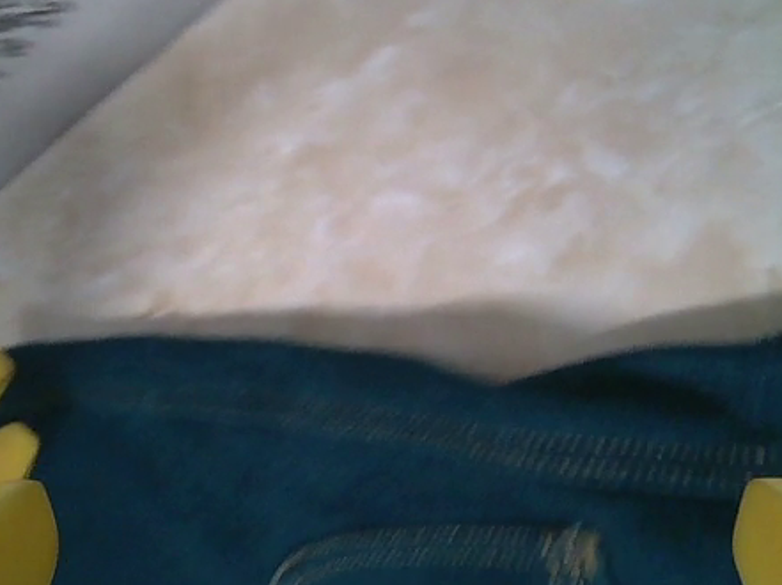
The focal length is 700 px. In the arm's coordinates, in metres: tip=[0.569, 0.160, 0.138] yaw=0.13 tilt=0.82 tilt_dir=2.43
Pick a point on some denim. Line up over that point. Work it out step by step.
Denim: at (272, 502)
Where the gripper would land: (633, 430)
Error right in the picture ≈ -0.131 m
Error up in the picture ≈ -0.034 m
Picture right, in the arm's axes = (cos(yaw), sin(yaw)) = (cos(0.13), sin(0.13)) = (0.992, 0.130)
Picture up, in the arm's axes = (-sin(yaw), cos(yaw)) = (-0.130, 0.992)
Move = error right × picture right + error up × picture up = -0.131 × (0.992, 0.130) + (-0.034) × (-0.130, 0.992) = (-0.126, -0.051) m
Goal = tip + move = (0.569, 0.160) + (-0.126, -0.051) = (0.443, 0.109) m
Length of the move = √((-0.126)² + (-0.051)²) = 0.136 m
Lined up already (within 0.02 m)? 0.136 ≥ 0.02, so no
